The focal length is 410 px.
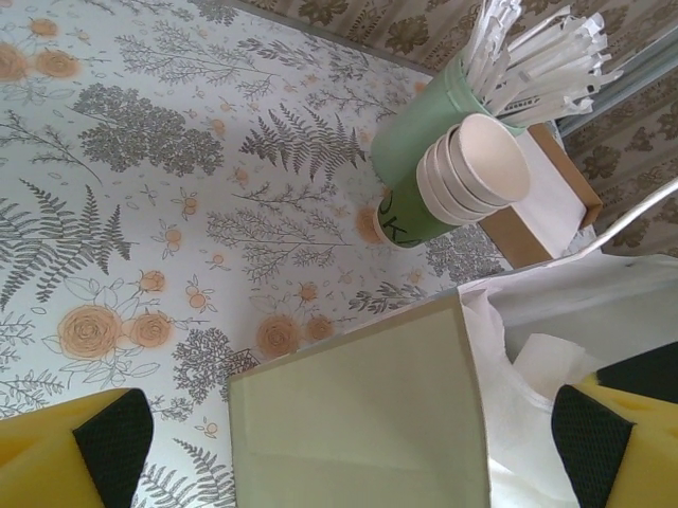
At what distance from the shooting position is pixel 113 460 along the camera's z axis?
8.2 centimetres

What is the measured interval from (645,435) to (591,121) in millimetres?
915

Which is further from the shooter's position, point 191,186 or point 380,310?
point 380,310

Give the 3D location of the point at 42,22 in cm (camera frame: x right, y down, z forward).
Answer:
(-26.9, -20.8, 36.7)

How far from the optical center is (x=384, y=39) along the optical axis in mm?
611

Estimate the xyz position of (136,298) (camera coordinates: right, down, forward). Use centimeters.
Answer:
(-16.4, 3.5, 32.6)

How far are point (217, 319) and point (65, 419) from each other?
0.283 metres

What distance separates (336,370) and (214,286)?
0.681 ft

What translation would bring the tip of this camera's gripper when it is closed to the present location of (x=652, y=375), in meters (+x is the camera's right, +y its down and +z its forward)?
(0.112, 0.010, 0.057)

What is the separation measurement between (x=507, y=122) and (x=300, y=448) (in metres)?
0.342

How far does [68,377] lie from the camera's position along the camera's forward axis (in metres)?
0.287

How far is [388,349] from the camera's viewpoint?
0.506 ft

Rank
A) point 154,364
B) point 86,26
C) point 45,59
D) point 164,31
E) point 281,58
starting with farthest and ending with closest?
1. point 281,58
2. point 164,31
3. point 86,26
4. point 45,59
5. point 154,364

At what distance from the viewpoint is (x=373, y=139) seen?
525 millimetres

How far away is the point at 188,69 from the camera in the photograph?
42.5 cm

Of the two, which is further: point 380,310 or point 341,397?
point 380,310

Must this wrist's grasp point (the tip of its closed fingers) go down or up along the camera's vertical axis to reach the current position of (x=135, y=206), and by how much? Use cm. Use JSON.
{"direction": "up", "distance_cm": 7.5}

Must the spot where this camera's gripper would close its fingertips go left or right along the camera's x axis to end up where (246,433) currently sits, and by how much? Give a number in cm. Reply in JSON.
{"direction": "left", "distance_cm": 7.0}

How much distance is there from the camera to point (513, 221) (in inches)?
21.02

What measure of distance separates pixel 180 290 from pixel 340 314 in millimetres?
153

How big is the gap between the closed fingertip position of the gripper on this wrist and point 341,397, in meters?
0.092

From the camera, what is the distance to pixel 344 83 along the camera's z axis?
21.12 inches

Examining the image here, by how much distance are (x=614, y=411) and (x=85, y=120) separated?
1.372ft

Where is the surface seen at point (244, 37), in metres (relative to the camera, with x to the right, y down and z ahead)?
(-0.115, -0.254, 0.479)

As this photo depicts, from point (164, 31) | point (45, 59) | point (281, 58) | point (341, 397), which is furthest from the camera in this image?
point (281, 58)

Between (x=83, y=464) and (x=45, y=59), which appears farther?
(x=45, y=59)

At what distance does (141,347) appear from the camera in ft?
1.036
